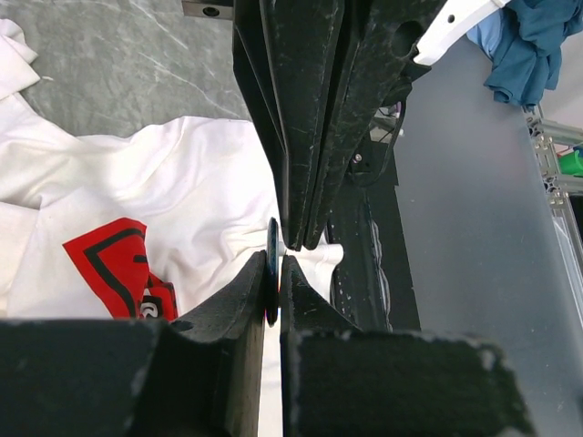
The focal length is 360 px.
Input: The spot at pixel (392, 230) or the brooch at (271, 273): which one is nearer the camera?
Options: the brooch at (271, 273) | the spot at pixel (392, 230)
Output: the brooch at (271, 273)
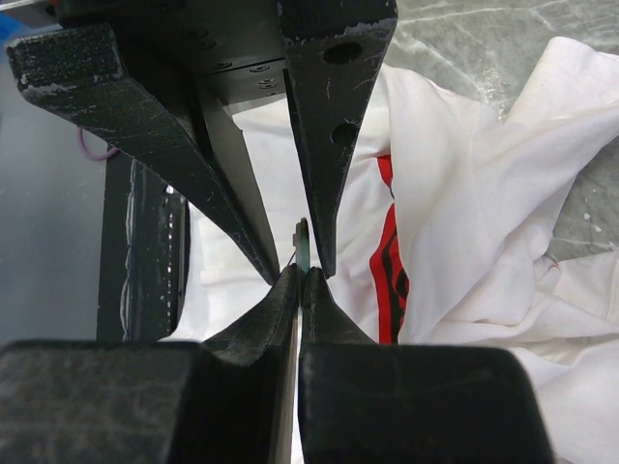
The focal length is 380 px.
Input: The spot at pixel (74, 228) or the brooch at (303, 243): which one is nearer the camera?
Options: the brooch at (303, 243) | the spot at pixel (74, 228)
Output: the brooch at (303, 243)
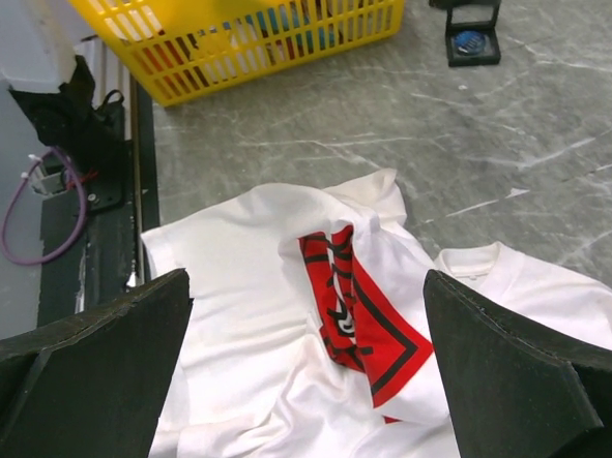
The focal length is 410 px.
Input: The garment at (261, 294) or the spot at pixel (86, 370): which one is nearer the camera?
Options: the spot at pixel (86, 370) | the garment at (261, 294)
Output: the spot at pixel (86, 370)
